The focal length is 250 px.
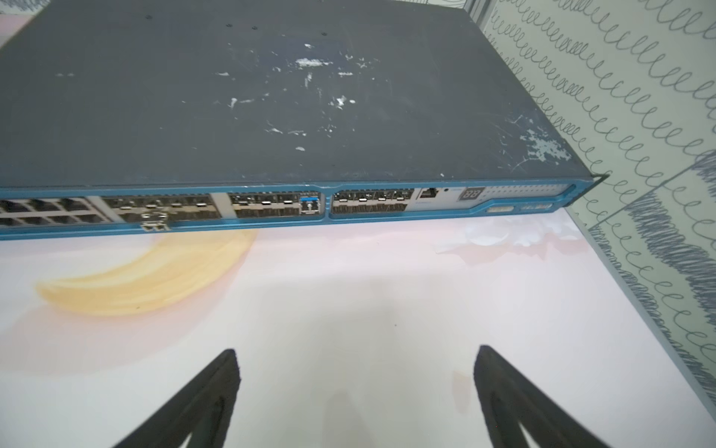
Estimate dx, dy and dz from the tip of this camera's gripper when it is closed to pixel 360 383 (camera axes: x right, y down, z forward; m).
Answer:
(0.003, 0.039, 0.051)

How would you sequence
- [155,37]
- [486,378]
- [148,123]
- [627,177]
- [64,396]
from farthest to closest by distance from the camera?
[627,177], [155,37], [148,123], [64,396], [486,378]

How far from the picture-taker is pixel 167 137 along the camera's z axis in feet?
0.54

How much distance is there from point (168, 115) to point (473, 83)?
269 millimetres

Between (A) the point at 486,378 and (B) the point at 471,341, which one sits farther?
(B) the point at 471,341

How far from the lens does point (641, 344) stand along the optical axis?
0.18 m

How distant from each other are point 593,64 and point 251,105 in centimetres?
36.0

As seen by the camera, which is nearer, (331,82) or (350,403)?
(350,403)

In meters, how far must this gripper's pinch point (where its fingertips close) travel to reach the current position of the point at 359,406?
0.07

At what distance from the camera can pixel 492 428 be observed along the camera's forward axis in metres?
0.08

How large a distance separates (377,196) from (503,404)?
132mm

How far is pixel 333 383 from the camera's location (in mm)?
144

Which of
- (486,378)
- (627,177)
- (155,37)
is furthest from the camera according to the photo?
(627,177)

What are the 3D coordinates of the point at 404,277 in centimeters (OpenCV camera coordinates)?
(3.6, 4.0, 18.4)

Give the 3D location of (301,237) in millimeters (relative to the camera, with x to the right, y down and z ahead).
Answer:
(-40, 13, 189)

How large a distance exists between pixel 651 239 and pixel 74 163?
1.517 ft

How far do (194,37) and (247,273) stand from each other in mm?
211

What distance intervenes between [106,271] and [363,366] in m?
0.17

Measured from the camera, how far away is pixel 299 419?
5.26 inches

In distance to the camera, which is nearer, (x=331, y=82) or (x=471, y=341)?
(x=471, y=341)

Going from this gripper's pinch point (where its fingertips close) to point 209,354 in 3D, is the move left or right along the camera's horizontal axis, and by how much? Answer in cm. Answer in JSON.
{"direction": "left", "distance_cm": 8.3}

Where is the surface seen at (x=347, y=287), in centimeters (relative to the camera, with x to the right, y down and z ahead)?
(-0.5, 4.4, 17.4)

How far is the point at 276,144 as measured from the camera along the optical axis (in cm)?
17.6

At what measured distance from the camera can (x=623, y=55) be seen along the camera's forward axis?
0.25 metres

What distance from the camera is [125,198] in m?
0.15

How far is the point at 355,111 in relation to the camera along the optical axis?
0.678ft

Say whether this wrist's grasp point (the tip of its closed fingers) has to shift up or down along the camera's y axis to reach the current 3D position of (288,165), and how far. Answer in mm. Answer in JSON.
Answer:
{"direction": "up", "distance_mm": 84}
